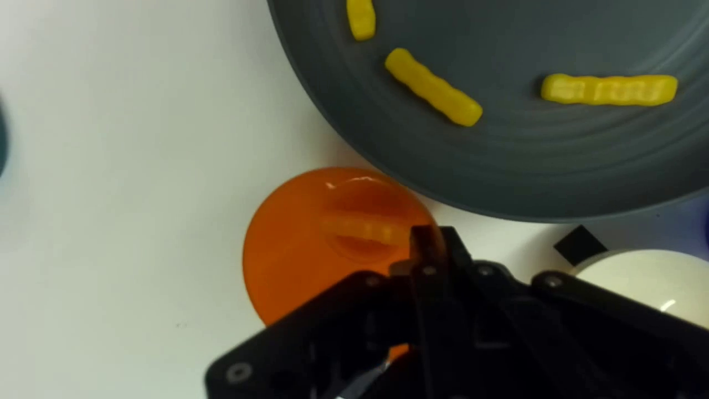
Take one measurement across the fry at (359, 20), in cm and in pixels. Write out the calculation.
Physical size ≈ 1.3 cm
Edge pixels: (348, 20), (375, 20)
Size in the image = 375 − 348 = 27 px
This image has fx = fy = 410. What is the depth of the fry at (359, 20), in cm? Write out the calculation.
Distance = focal length × physical size / size in the image = 410 × 1.3 / 27 = 19.7 cm
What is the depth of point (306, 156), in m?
0.229
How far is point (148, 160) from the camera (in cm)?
24.8
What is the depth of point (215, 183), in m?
0.243
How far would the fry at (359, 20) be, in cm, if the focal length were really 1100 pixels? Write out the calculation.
Distance = focal length × physical size / size in the image = 1100 × 1.3 / 27 = 53.0 cm
